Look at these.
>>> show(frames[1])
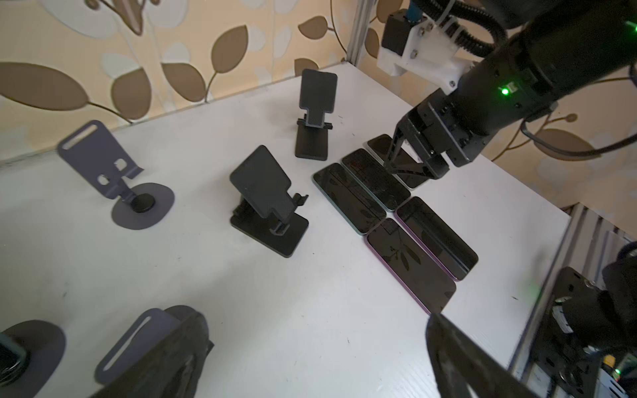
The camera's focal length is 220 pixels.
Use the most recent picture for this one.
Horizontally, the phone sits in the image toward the right.
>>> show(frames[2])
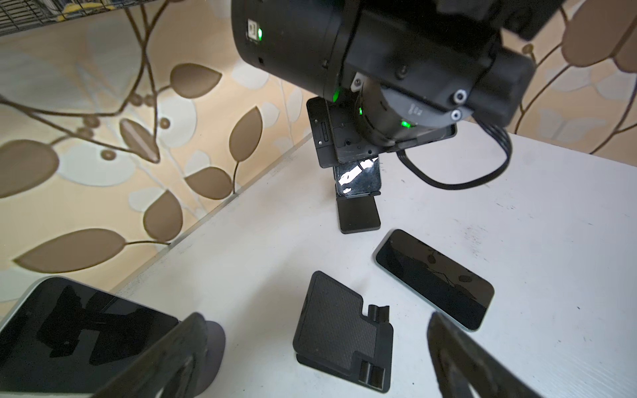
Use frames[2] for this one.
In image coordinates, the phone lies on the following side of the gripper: right.
